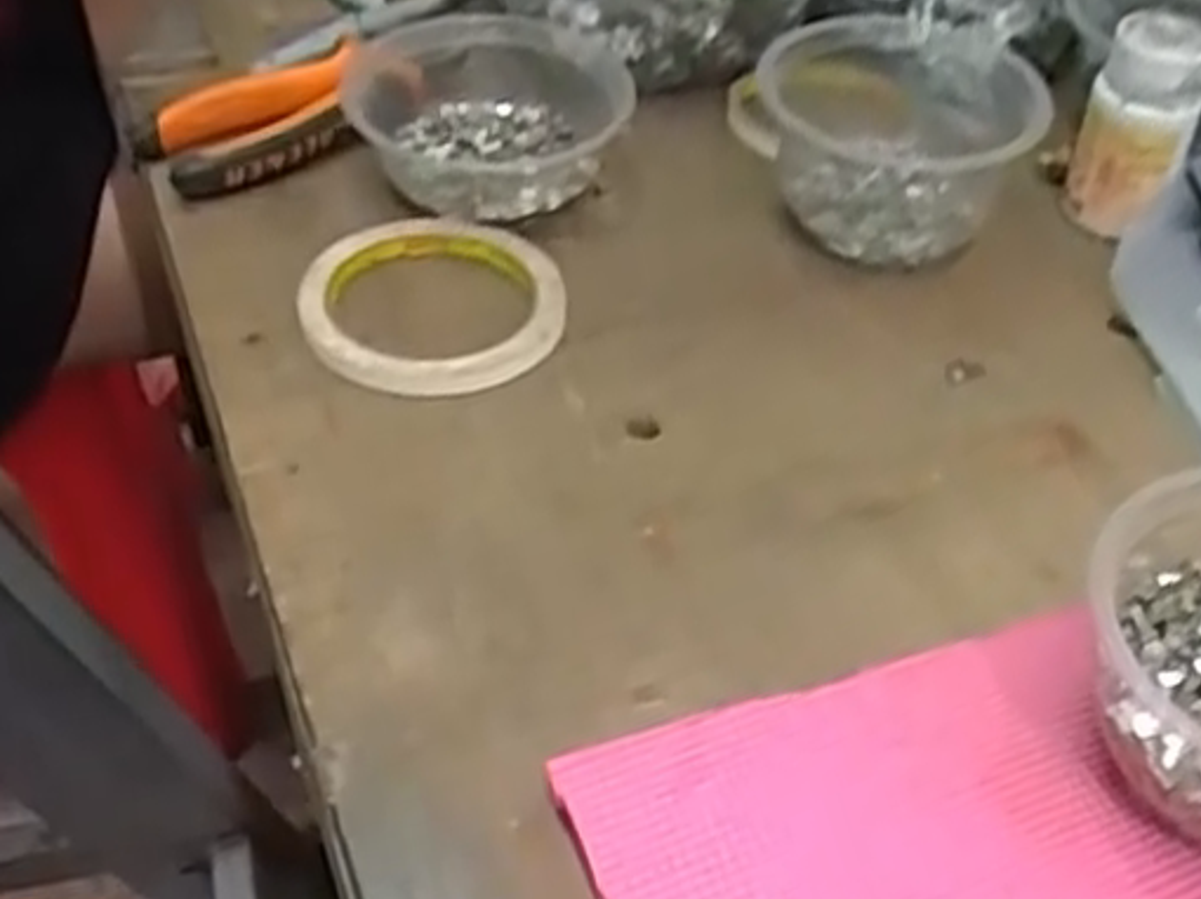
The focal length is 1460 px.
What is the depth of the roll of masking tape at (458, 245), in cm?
55.9
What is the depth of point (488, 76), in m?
0.60
